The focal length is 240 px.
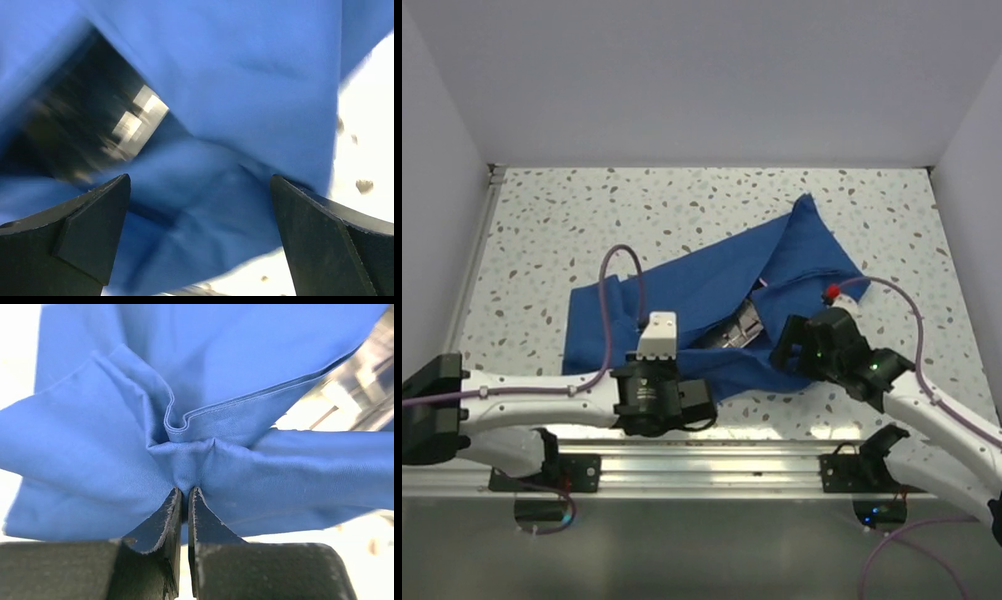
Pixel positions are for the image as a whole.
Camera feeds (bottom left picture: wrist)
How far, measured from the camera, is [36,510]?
0.623 feet

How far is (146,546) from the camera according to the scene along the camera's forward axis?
7.1 centimetres

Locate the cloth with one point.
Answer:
(203,385)

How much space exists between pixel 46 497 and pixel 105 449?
0.064 metres

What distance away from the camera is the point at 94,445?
0.183m

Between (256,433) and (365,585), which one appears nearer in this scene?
(256,433)

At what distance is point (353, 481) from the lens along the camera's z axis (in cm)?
18.4

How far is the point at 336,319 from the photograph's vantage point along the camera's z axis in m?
0.211

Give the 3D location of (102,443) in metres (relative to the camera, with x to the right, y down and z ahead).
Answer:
(-0.076, -0.008, 0.185)

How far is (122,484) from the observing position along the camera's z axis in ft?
0.575

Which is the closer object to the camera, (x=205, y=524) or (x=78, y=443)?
(x=205, y=524)

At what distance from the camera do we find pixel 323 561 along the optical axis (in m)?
0.032

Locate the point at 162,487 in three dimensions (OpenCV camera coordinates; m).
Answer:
(-0.028, 0.025, 0.175)

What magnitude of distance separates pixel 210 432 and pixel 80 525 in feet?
0.405

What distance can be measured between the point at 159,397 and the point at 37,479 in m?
0.118

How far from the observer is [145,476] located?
6.97 inches

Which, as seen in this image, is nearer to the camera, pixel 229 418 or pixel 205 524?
pixel 205 524

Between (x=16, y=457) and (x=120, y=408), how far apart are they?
0.278ft
